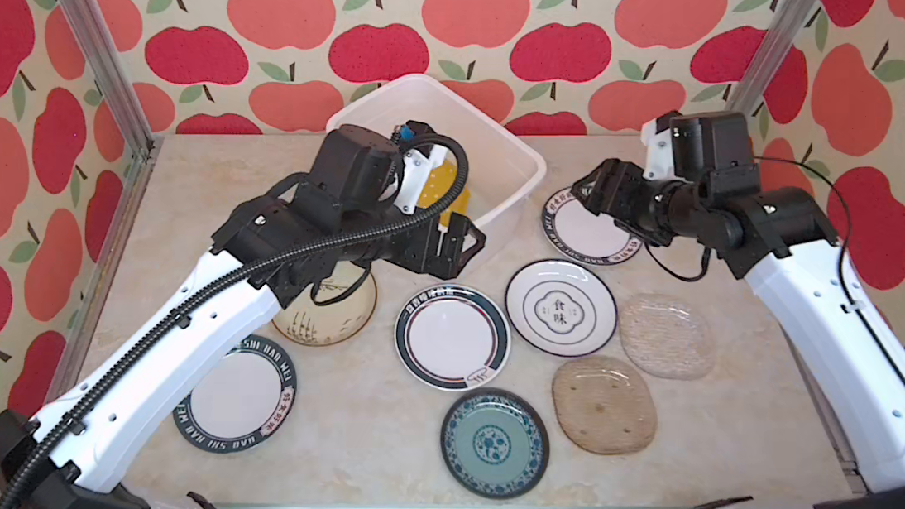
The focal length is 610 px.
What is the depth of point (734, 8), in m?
1.05
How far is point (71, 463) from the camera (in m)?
0.40
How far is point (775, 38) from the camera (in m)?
1.05
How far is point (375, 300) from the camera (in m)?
0.97
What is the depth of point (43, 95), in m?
0.95
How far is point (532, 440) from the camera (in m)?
0.85
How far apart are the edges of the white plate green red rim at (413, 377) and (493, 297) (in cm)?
18.4
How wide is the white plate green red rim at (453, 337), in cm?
17.7
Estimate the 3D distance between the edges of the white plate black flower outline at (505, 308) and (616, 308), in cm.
18.0
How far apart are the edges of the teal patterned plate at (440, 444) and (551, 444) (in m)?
0.15
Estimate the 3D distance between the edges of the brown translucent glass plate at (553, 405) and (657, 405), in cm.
14.7
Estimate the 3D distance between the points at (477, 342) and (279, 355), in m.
0.31
